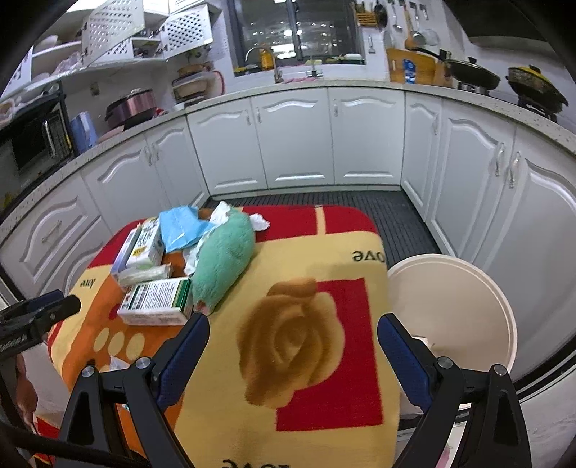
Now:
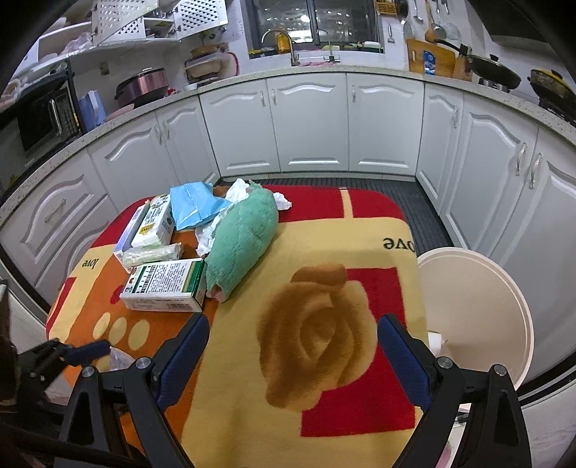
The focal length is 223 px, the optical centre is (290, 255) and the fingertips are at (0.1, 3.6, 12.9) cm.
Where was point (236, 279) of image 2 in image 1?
[218, 295]
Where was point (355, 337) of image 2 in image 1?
[323, 342]
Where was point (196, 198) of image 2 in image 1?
[183, 222]
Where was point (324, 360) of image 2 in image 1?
[295, 363]
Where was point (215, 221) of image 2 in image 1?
[199, 243]
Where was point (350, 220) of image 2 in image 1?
[322, 236]
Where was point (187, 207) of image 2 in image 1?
[175, 231]
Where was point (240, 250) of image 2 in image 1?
[221, 269]
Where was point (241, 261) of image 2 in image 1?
[222, 279]
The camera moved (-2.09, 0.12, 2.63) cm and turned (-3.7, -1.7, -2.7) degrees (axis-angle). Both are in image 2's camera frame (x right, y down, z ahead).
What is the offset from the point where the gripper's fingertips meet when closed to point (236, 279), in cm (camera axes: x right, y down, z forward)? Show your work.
Same point in image 1: (218, 295)
Lens distortion: too large to triangulate
Estimated depth ≈ 21.0 cm
Right of the camera ≈ -5.2 cm
Down from the camera ≈ 2.4 cm
Offset = (right, down, depth) − fingertips = (-5.2, 2.4, 21.0) − (0.1, 3.6, 12.9) = (-5.3, -1.2, 8.1) cm
Between the fingers? no
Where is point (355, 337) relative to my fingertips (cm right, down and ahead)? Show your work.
Same point in image 1: (323, 342)
Lens distortion: too large to triangulate
Estimated depth ≈ 17.1 cm
Right of the camera ≈ 5.4 cm
Down from the camera ≈ 6.8 cm
Offset = (right, down, depth) − fingertips = (5.4, 6.8, 17.1) − (0.1, 3.6, 12.9) = (5.3, 3.2, 4.2) cm
Between the fingers? no
